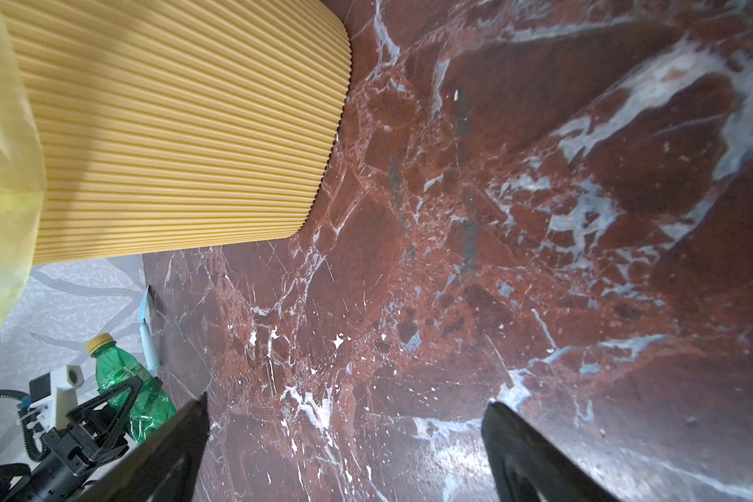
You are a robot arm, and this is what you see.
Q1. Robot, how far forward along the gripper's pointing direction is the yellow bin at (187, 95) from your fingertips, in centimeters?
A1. About 11.3 cm along the axis.

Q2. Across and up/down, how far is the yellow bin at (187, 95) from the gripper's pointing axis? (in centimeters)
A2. You'd move 8.1 cm left and 8.9 cm up.

